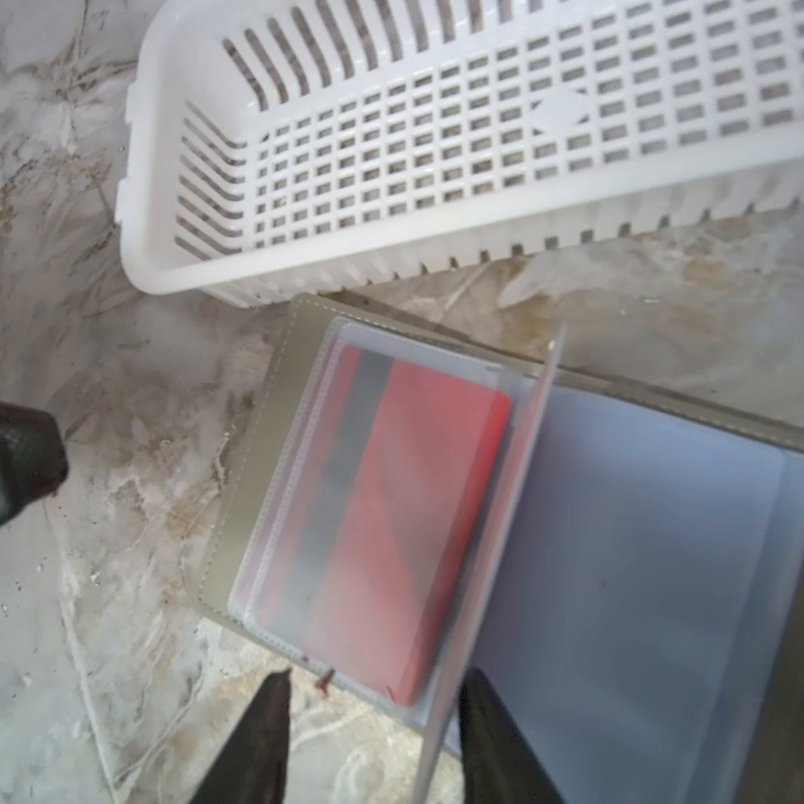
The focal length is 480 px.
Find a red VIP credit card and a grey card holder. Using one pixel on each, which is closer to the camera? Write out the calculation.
Red VIP credit card: pixel (363, 572), depth ≈ 14.1 cm
Grey card holder: pixel (658, 655), depth ≈ 11.9 cm
Comparison: 11.9 < 14.1
Answer: grey card holder
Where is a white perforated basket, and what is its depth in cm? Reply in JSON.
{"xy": [363, 140], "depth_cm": 17.6}
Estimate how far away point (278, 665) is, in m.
0.158
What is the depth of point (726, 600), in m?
0.115
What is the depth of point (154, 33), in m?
0.168
